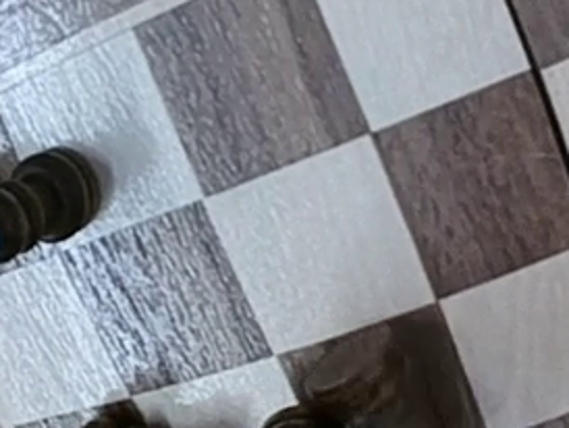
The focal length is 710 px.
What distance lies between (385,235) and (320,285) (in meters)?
0.01

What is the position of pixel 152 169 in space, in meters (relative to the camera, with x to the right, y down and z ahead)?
(-0.022, -0.007, 0.117)

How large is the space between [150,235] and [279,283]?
23 mm

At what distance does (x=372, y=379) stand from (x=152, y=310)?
0.132ft

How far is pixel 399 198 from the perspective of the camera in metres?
0.11

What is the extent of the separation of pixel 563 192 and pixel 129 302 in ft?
0.25

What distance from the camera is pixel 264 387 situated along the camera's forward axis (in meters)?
0.12

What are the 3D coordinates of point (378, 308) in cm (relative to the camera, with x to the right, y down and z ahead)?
(1.6, 1.6, 11.8)

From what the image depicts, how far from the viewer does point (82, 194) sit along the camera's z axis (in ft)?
0.37

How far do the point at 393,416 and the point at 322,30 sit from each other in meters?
0.07

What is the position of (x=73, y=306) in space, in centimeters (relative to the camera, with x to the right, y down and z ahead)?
(-3.9, 1.8, 12.7)

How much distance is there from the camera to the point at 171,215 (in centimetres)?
11.9

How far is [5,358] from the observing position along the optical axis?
13.3 centimetres

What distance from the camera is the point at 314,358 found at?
0.12 meters

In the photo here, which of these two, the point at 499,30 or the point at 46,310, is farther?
the point at 46,310

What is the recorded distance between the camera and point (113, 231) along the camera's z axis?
12.1cm

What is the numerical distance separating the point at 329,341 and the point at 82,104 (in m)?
0.06

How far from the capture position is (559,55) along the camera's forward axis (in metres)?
0.10

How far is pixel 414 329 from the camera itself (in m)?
0.12
